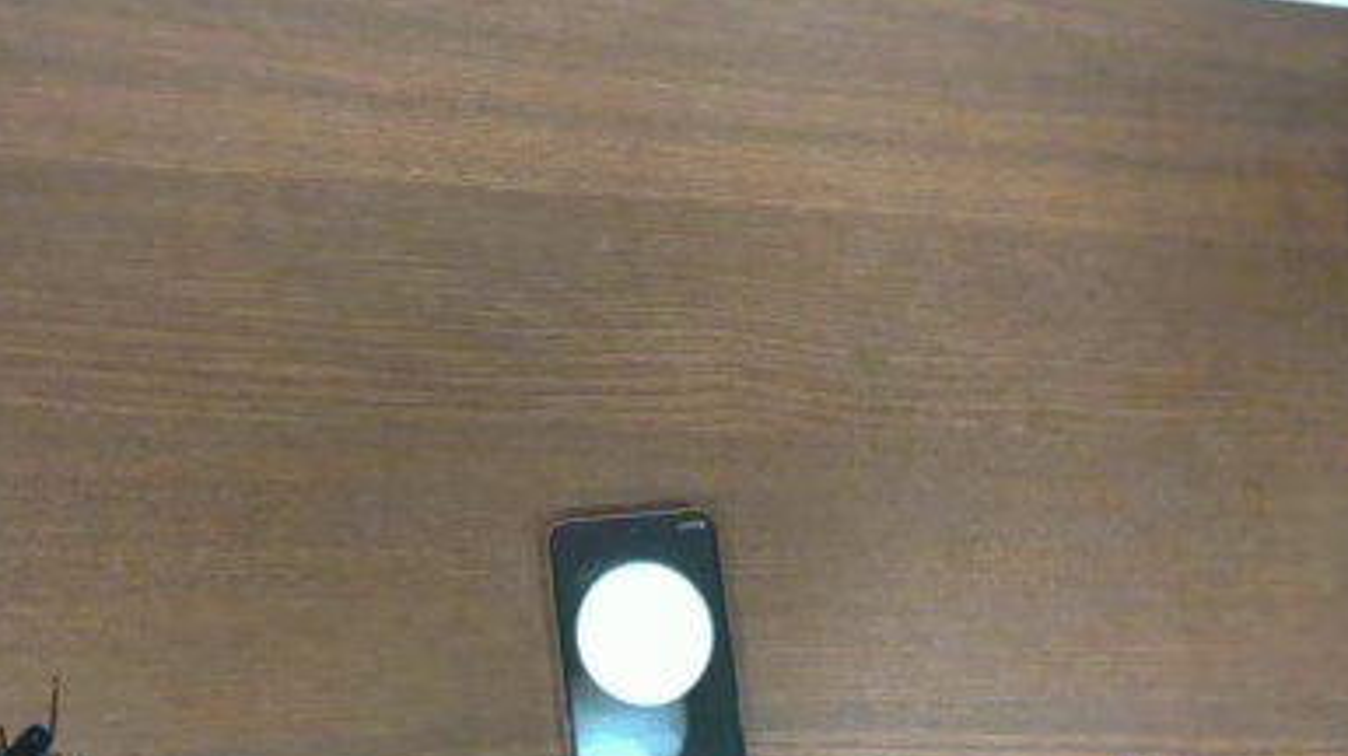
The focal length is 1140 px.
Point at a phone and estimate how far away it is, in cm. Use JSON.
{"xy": [645, 638], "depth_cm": 45.7}
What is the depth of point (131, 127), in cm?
46.5
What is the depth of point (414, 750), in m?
0.43
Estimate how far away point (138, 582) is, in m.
0.42
